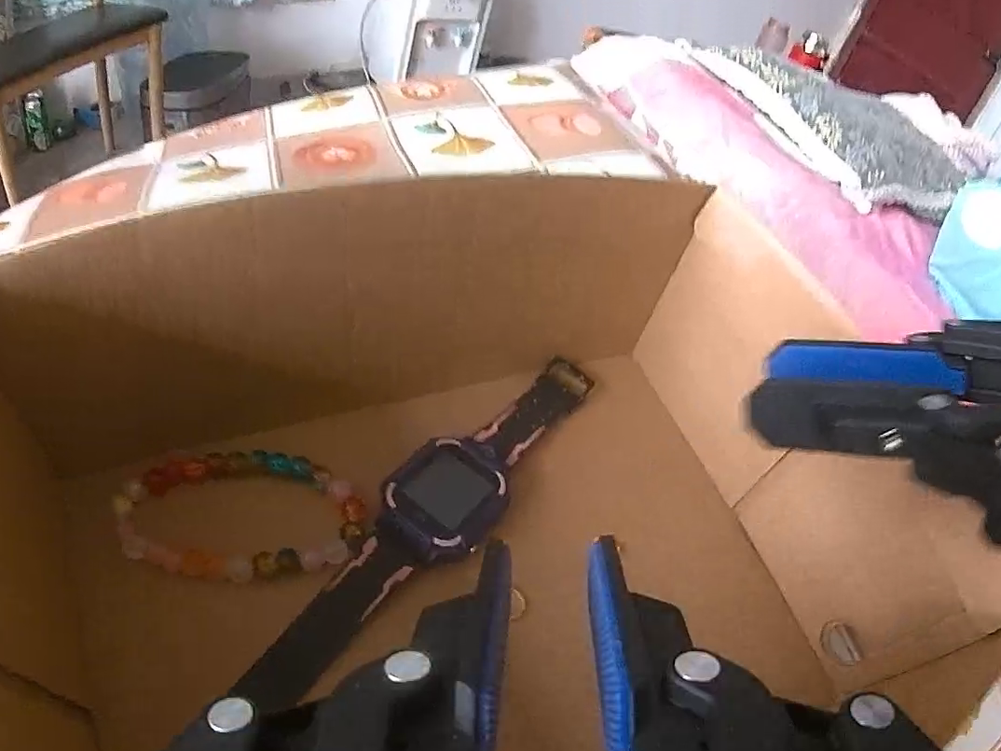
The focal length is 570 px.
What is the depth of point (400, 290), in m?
0.204
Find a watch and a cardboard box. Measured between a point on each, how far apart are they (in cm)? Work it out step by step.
Watch: at (445, 498), depth ≈ 21.4 cm
Cardboard box: at (351, 326), depth ≈ 20.5 cm
Offset across the image ≈ 7.4 cm
Depth offset = 21.4 - 20.5 = 0.9 cm
Straight-line distance = √(offset across the image² + depth offset²) = √(7.4² + 0.9²) = 7.5 cm
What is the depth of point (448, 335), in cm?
23.6
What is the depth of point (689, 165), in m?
0.489
